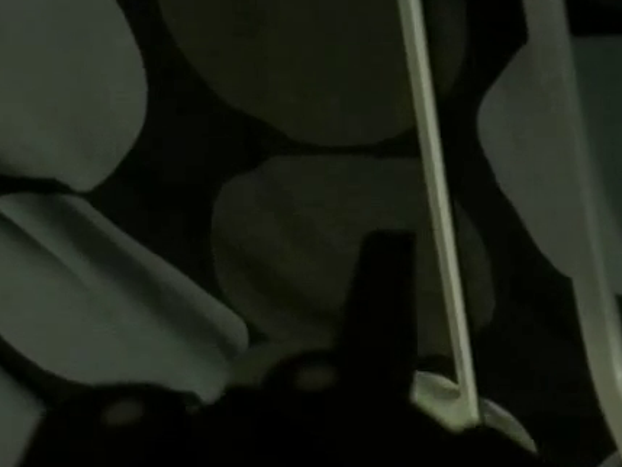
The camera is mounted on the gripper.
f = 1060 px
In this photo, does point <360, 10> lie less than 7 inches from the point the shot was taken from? No.
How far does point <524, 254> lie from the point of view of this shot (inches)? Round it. 11
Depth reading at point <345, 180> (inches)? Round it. 11
